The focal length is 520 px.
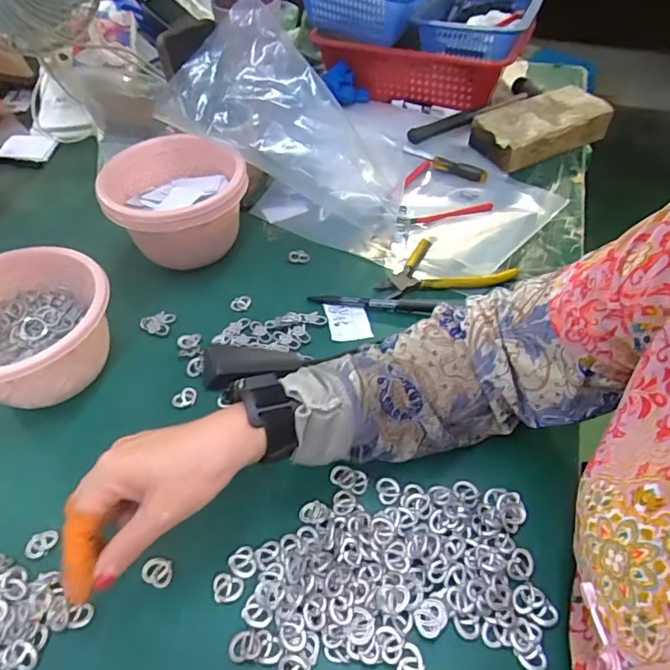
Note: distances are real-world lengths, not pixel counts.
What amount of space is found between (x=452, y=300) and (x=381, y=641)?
0.333m

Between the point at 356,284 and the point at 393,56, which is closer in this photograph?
the point at 356,284

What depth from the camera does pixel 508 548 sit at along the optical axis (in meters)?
0.372

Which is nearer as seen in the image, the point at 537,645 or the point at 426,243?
the point at 537,645

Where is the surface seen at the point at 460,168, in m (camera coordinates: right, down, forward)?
(0.168, -0.225, 0.703)

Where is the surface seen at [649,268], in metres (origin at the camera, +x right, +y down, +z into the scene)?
(0.172, -0.037, 0.286)

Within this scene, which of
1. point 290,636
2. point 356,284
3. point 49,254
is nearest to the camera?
point 290,636

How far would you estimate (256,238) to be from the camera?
24.57 inches

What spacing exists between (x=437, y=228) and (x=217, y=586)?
1.455 ft

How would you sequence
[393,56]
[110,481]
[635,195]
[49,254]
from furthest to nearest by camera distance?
[635,195] > [393,56] > [49,254] > [110,481]

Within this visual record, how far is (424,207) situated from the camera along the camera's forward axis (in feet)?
2.161

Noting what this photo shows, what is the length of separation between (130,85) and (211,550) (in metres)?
0.659

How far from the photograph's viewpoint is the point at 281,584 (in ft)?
1.180

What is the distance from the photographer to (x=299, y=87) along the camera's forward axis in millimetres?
568

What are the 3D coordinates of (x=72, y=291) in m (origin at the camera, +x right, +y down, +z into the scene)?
(-0.257, -0.042, 0.511)

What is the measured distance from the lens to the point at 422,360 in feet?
1.252

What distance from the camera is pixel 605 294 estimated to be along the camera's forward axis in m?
0.309

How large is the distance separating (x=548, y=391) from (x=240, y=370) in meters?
0.217

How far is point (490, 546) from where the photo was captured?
376 mm

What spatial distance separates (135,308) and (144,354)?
59mm

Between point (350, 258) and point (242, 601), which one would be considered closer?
point (242, 601)

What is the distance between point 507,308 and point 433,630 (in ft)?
0.735

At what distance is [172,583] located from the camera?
36.9 cm
